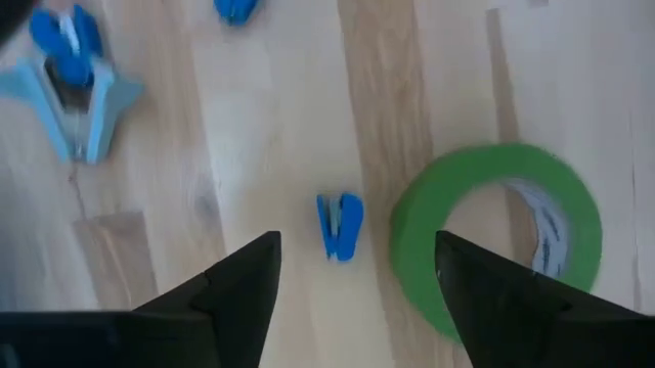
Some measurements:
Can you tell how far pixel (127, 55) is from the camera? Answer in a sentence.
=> Pixel (127, 55) is at a depth of 18.5 cm.
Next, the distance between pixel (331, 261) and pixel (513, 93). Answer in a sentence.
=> From pixel (331, 261) to pixel (513, 93) it is 15.5 cm.
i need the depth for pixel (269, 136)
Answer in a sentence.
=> Pixel (269, 136) lies at roughly 19.4 cm from the camera.
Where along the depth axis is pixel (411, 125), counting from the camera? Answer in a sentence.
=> Pixel (411, 125) is at a depth of 20.2 cm.
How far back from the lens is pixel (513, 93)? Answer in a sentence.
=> From the viewpoint of this photo, pixel (513, 93) is 20.6 cm away.
